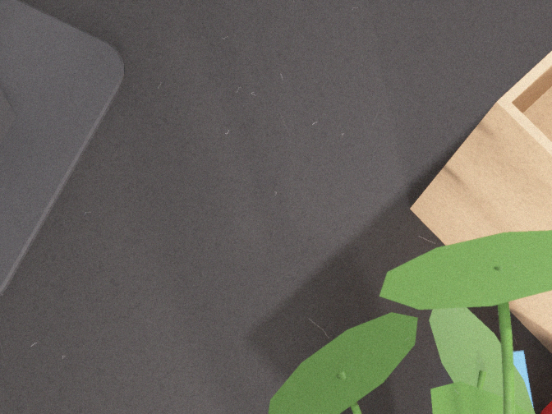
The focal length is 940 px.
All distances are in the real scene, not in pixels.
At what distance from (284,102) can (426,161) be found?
115 millimetres

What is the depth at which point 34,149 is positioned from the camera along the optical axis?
2.217 ft

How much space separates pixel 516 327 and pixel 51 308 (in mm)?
331

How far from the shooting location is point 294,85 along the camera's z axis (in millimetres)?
711

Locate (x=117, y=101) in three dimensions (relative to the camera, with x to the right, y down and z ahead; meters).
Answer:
(-0.118, -0.079, 0.700)

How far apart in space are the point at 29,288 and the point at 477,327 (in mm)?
315

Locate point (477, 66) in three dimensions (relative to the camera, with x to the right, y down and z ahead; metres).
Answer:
(0.155, -0.108, 0.725)

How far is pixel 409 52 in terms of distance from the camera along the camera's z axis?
28.52 inches

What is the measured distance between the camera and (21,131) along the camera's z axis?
679 millimetres

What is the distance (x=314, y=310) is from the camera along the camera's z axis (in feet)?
2.197

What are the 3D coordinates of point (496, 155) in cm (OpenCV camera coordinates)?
(12.2, -2.8, 52.3)

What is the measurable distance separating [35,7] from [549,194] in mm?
409

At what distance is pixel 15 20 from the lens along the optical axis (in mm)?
700

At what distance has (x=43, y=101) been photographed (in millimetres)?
685

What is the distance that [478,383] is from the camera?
51.9 cm

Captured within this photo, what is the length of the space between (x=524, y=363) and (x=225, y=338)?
0.205 metres

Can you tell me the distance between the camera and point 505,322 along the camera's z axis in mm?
329
